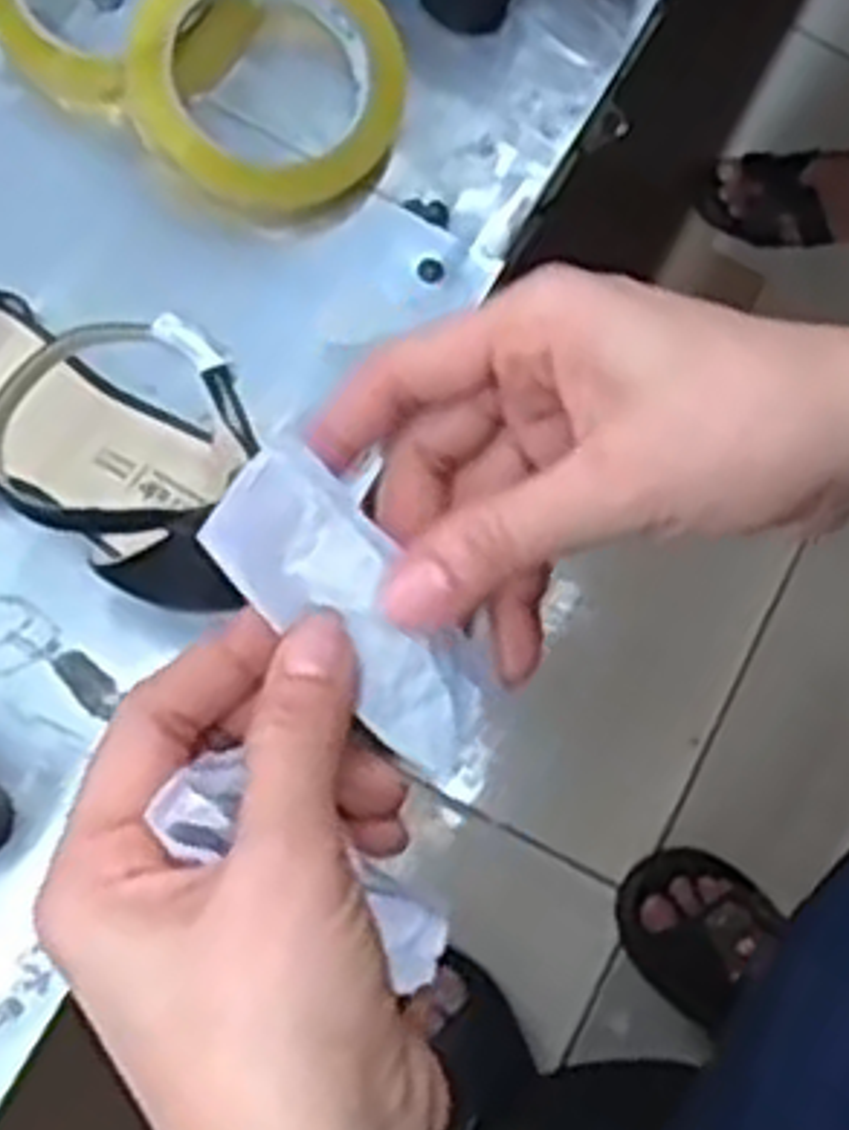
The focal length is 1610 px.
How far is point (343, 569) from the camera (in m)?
0.355
